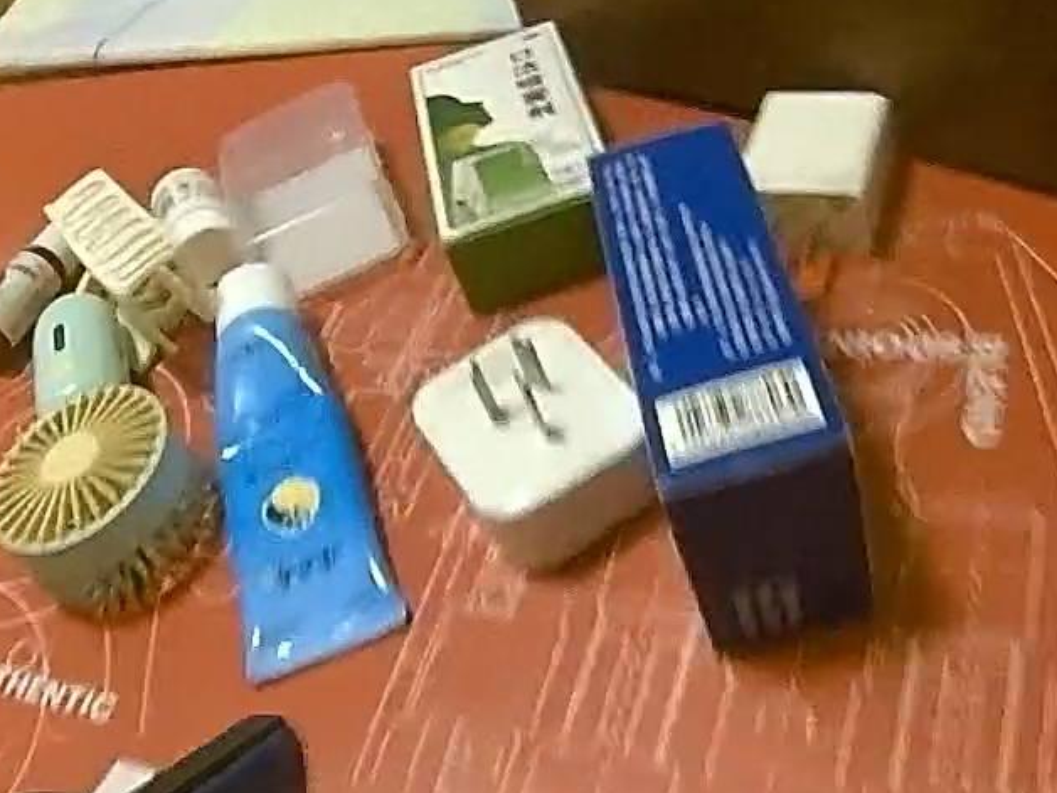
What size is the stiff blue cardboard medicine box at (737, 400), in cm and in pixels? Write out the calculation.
Actual size ≈ 12.8 cm
Opposite edges: (669, 133), (797, 633)
Size in pixels = √((797 - 669)² + (633 - 133)²) = 516 px
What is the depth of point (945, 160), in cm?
38.7
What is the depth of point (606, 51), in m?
0.441
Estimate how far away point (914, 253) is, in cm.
36.6
